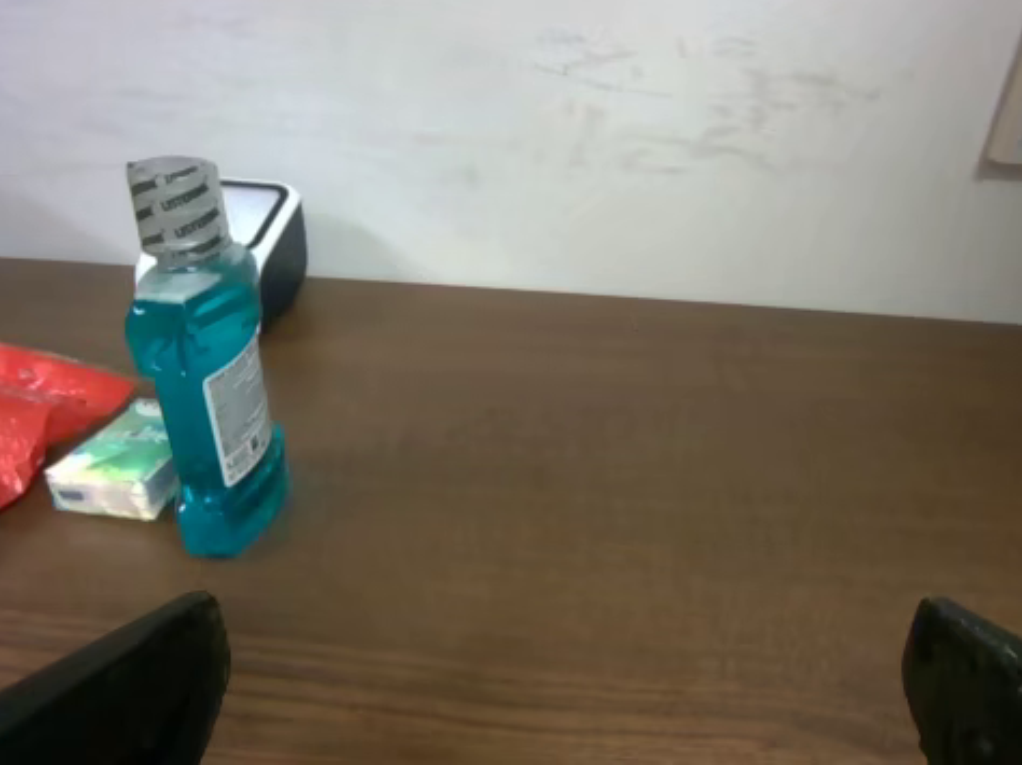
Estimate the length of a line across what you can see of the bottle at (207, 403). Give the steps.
Actual size: about 17.7 cm
Endpoints: (168, 158), (231, 554)
Size in the image = sqrt((231 - 168)^2 + (554 - 158)^2) = 401 px
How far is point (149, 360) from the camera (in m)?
0.278
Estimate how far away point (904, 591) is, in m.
0.338
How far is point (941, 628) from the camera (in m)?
0.086
